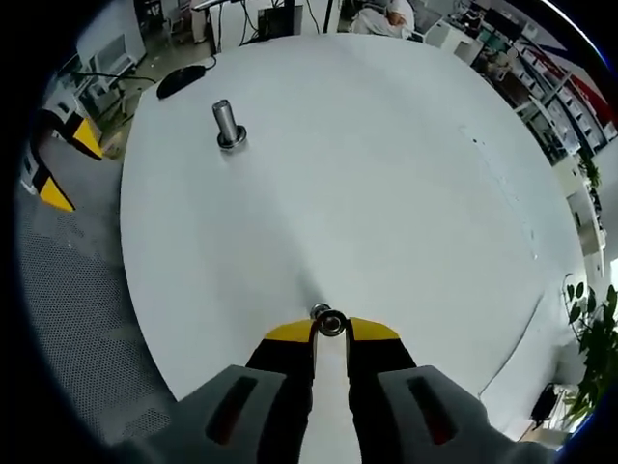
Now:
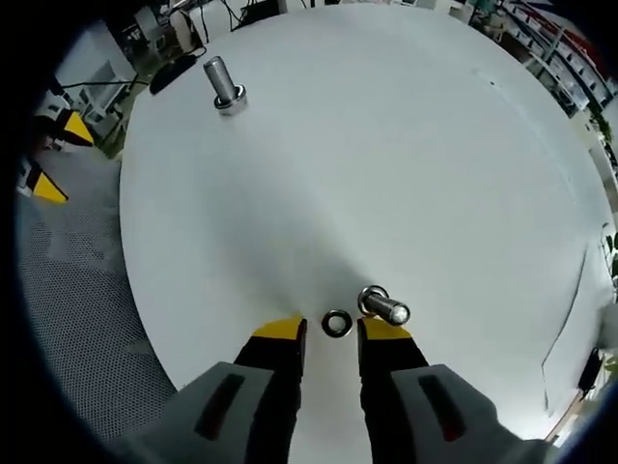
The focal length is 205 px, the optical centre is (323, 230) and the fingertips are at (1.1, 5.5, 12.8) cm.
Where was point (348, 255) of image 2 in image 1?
[315, 278]
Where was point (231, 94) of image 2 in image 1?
[233, 136]
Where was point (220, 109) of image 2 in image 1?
[222, 147]
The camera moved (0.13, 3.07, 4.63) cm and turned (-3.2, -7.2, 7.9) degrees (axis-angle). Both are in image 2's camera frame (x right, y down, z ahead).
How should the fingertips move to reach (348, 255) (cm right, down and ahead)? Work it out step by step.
In image 1: (315, 278)
Lens distortion: too large to triangulate
Depth: about 13.3 cm
Right of the camera = (x - centre x) * depth / focal length = (348 - 323) * 13.3 / 205 = 1.6 cm
Down from the camera = (y - centre y) * depth / focal length = (255 - 230) * 13.3 / 205 = 1.6 cm
From the fingertips = (right, down, depth) - fingertips = (1.6, 1.6, 13.3) - (1.1, 5.5, 12.8) = (0.5, -3.9, 0.5) cm
Is that point where the fingertips would close? no
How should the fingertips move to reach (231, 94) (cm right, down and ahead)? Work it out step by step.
In image 1: (233, 136)
Lens distortion: too large to triangulate
Depth: about 15.6 cm
Right of the camera: about -9.3 cm
Down from the camera: about -13.7 cm
From the fingertips = (right, down, depth) - fingertips = (-9.3, -13.7, 15.6) - (1.1, 5.5, 12.8) = (-10.4, -19.2, 2.8) cm
Is that point where the fingertips would close? no
